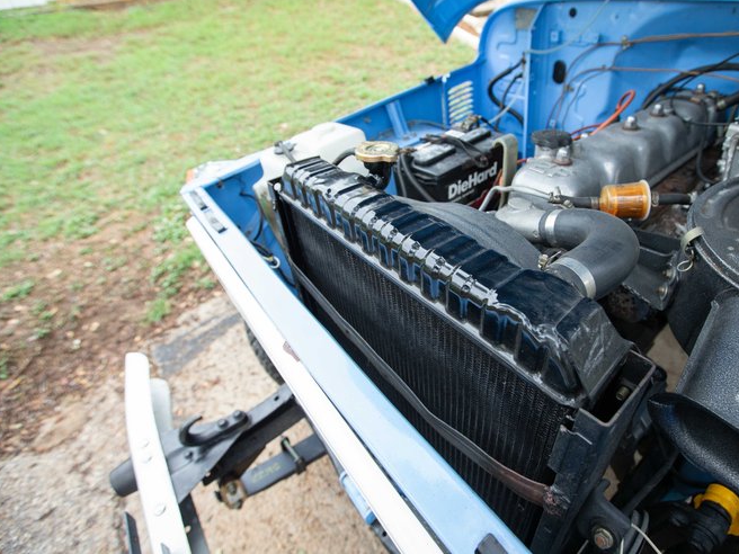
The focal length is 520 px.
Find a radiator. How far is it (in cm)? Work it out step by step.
Position in the image: (446, 329)
Edge pixels: (284, 177), (558, 430)
Apparent size = √((558 - 284)² + (430 - 177)²) = 373 px
Real size ≈ 44.3 cm
Depth = focal length × real size / apparent size = 520 × 44.3 / 373 = 61.8 cm
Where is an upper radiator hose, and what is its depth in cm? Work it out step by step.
Position in the image: (582, 242)
Edge pixels: (507, 206), (631, 270)
Apparent size = √((631 - 507)² + (270 - 206)²) = 140 px
Real size ≈ 18.9 cm
Depth = focal length × real size / apparent size = 520 × 18.9 / 140 = 70.2 cm
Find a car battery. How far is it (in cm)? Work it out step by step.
Position in the image: (457, 164)
Edge pixels: (406, 182), (502, 154)
Apparent size = √((502 - 406)² + (182 - 154)²) = 100 px
Real size ≈ 21.8 cm
Depth = focal length × real size / apparent size = 520 × 21.8 / 100 = 113.4 cm
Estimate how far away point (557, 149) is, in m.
1.008
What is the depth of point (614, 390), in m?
0.541
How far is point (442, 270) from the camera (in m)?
0.567
